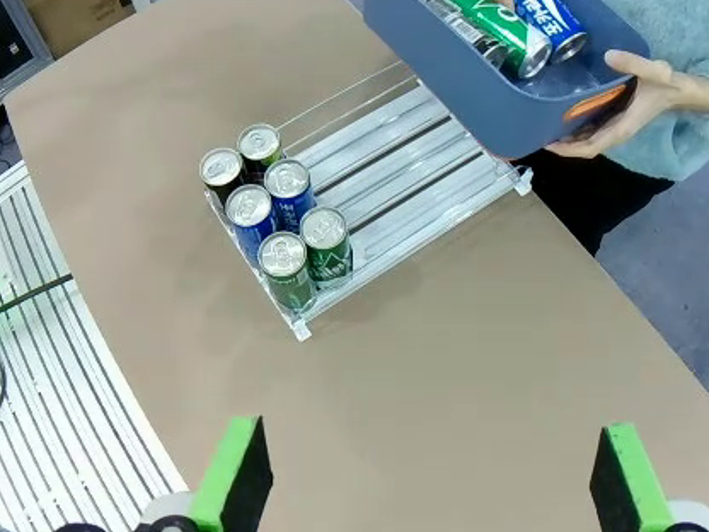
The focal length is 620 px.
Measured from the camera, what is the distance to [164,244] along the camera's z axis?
817 mm

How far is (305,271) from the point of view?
66.4 cm

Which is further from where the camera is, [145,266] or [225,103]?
[225,103]

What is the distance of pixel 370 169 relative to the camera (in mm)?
839

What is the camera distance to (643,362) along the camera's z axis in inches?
28.43

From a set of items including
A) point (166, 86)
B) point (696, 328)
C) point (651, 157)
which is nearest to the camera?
point (651, 157)

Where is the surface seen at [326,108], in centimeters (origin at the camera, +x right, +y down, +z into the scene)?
(-4.4, -23.3, 89.0)

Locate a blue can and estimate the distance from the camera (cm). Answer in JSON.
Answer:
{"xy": [542, 9], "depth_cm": 58.1}

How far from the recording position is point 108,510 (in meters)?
0.81

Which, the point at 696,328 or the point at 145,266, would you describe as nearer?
the point at 145,266

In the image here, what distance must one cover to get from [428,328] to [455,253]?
10.9 centimetres

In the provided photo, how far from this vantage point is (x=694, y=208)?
5.926ft

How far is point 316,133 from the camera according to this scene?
87.3 centimetres

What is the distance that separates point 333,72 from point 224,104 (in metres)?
0.17

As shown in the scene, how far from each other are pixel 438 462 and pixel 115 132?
0.68m

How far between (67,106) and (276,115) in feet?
1.21

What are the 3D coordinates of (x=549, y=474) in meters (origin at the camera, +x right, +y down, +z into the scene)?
(0.229, 0.251, 0.677)

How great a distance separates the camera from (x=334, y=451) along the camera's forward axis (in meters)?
0.70
